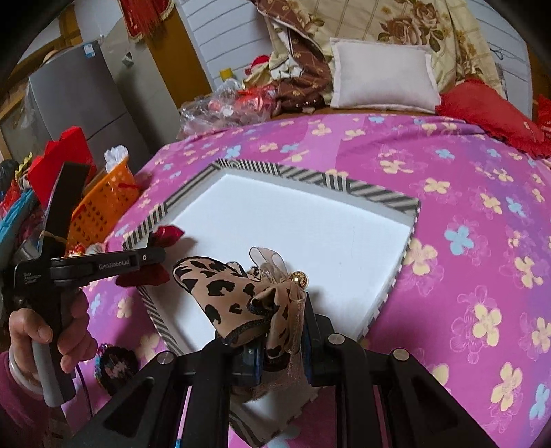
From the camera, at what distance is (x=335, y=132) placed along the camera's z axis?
37.3cm

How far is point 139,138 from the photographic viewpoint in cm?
103.0

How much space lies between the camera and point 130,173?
45.0 cm

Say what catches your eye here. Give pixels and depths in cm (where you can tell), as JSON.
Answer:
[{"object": "white pillow", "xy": [382, 75]}, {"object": "leopard-print bow hair clip", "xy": [220, 286], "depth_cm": 8.5}]

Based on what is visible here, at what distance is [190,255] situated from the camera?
25.3 cm

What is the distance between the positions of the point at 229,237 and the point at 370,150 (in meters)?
0.254

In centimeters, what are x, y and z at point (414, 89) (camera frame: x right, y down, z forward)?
(44.9, -51.0, 44.4)

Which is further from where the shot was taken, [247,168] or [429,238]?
[247,168]

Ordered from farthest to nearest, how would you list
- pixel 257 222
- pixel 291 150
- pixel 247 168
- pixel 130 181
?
pixel 130 181, pixel 291 150, pixel 247 168, pixel 257 222

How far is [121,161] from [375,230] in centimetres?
57.7

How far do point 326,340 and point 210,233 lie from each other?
22.6 centimetres

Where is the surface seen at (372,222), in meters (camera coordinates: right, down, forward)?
(0.097, -0.023, 0.202)

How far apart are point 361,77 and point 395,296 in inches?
29.48

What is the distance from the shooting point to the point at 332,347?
7.3 cm

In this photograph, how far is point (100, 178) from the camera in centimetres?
37.3

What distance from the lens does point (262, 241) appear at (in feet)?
0.759

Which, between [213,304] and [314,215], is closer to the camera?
[213,304]

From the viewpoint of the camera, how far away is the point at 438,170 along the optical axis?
9.04 inches
